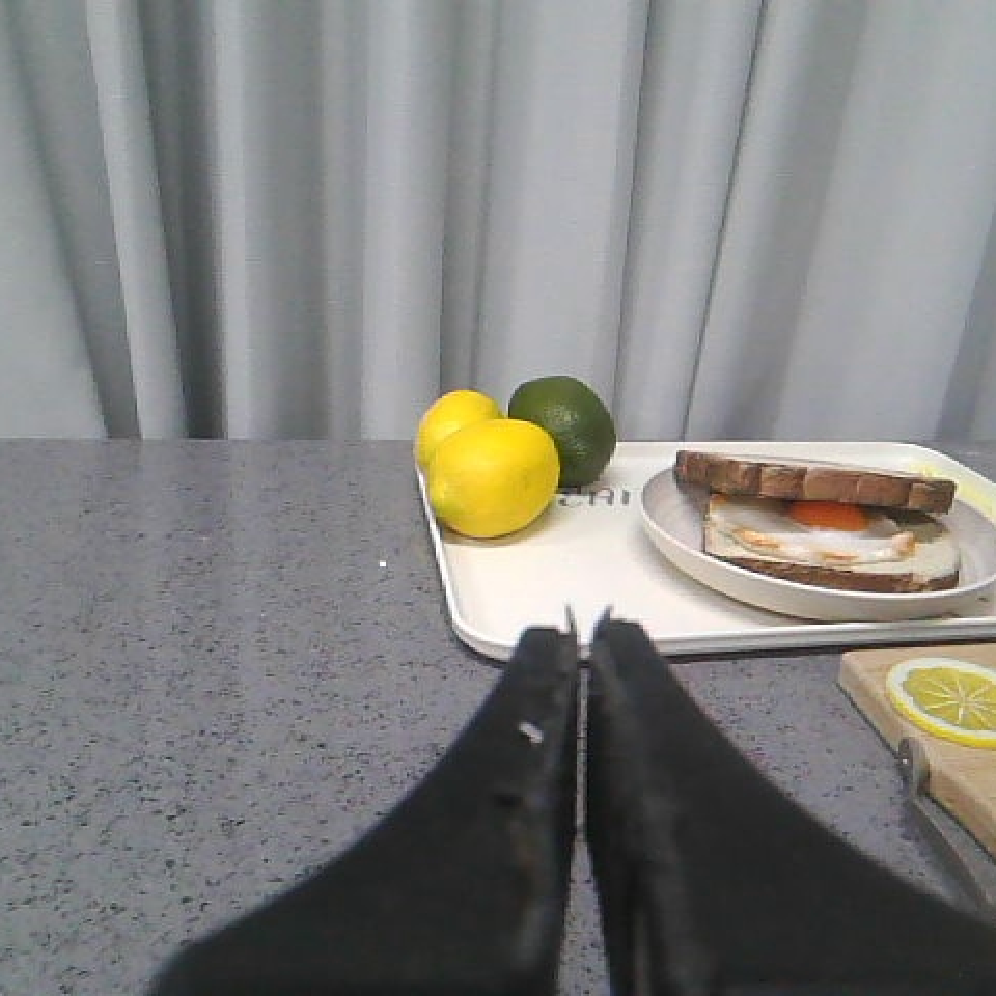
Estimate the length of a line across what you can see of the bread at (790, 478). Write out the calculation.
Physical size ≈ 15.2 cm
Edges: (674, 468), (953, 494)
Size in pixels = sqrt((953 - 674)^2 + (494 - 468)^2) = 280 px
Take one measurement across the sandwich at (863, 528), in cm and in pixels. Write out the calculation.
Physical size ≈ 13.5 cm
Edges: (705, 511), (952, 538)
Size in pixels = sqrt((952 - 705)^2 + (538 - 511)^2) = 248 px
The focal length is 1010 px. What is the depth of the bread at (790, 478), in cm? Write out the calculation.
Distance from the camera = focal length * physical size / size in pixels = 1010 * 15.2 / 280 = 54.8 cm
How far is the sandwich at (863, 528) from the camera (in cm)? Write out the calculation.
Distance from the camera = focal length * physical size / size in pixels = 1010 * 13.5 / 248 = 55.0 cm
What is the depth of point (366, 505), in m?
0.60
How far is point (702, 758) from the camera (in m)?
0.09
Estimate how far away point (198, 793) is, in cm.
35.0
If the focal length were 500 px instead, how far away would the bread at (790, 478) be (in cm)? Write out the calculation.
Distance from the camera = focal length * physical size / size in pixels = 500 * 15.2 / 280 = 27.1 cm
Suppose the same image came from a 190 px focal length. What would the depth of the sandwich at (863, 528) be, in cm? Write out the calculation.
Distance from the camera = focal length * physical size / size in pixels = 190 * 13.5 / 248 = 10.3 cm
